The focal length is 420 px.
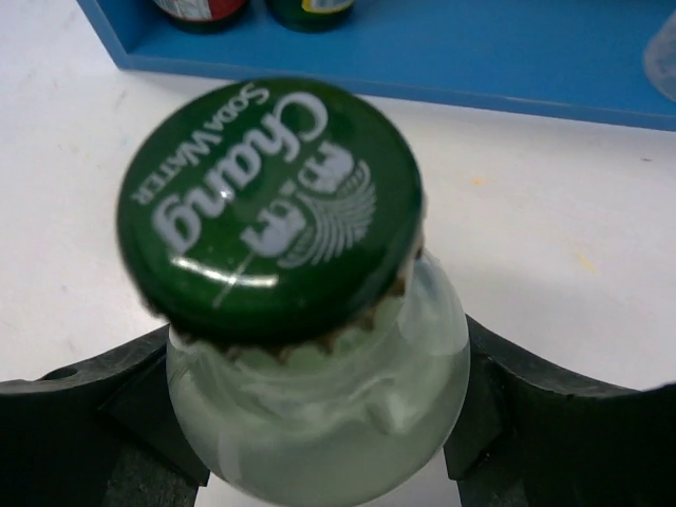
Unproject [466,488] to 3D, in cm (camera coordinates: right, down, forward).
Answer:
(2.7, 5.4, 9.3)

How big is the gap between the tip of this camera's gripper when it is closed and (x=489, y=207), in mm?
121

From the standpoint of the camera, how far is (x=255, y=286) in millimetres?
54

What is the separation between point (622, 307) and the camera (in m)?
0.20

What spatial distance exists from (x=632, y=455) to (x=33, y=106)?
1.048ft

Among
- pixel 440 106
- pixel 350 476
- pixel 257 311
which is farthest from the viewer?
pixel 440 106

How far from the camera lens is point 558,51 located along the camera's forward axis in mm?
266

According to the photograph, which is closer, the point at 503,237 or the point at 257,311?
the point at 257,311

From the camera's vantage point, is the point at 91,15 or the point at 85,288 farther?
the point at 91,15

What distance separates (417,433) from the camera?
0.264ft

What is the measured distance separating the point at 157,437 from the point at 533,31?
310mm

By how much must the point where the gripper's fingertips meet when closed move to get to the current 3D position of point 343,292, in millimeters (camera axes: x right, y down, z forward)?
(5, -13, -95)

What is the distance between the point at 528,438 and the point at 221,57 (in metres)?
0.26

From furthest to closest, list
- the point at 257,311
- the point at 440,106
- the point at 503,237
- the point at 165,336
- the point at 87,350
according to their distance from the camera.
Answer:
the point at 440,106 → the point at 503,237 → the point at 87,350 → the point at 165,336 → the point at 257,311

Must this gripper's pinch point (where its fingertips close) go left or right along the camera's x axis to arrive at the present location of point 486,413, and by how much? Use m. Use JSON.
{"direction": "right", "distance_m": 0.032}

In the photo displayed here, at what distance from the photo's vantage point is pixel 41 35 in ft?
0.89

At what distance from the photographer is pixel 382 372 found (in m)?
0.07

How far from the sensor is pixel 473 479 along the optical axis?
0.286 feet

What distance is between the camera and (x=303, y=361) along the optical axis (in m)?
0.06

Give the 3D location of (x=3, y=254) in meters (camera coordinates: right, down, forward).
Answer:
(-0.174, 0.001, 0.209)

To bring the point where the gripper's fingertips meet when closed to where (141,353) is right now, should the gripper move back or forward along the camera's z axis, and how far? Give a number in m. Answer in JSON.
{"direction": "back", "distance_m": 0.061}

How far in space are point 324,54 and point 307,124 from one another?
222 millimetres

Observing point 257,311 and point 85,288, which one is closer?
point 257,311

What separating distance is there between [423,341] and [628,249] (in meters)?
0.20

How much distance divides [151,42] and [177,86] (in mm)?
32

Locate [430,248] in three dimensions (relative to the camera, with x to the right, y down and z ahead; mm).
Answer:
(43, -1, 215)

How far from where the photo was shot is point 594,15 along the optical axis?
0.28m
